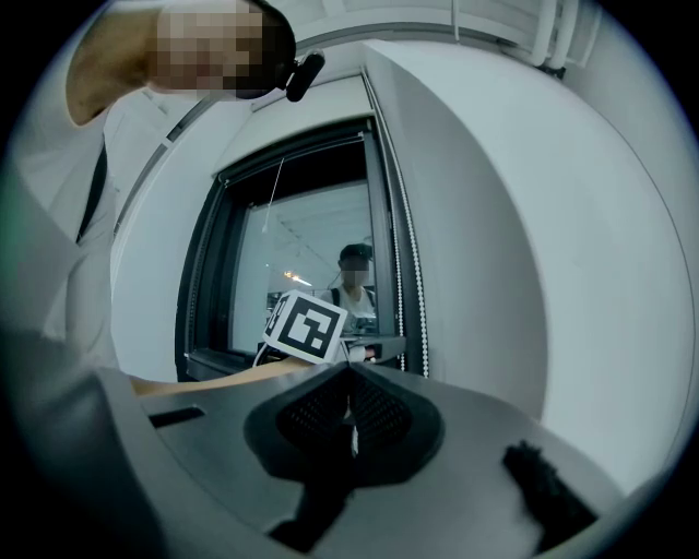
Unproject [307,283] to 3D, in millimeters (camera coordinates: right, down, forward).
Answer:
(-155, 6, 567)

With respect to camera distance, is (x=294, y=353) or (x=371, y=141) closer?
(x=294, y=353)

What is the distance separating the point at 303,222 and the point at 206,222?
0.415 meters

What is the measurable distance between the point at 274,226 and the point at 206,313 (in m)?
0.455

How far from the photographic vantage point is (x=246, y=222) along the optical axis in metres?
0.714

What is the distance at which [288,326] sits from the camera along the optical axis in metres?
0.154

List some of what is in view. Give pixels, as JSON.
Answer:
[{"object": "window glass", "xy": [307, 262]}]

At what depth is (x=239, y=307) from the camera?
0.636m

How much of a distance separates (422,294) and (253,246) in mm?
719

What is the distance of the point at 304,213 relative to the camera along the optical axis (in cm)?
63.8

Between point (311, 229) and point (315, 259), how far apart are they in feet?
0.412

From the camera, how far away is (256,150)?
49.1 centimetres

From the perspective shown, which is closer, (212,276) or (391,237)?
(391,237)

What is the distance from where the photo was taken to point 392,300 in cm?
31.3

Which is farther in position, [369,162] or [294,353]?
[369,162]

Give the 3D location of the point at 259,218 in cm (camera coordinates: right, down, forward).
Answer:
(-44.1, -30.1, 70.3)

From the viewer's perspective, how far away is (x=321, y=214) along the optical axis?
0.614m

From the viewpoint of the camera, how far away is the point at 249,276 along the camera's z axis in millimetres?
651
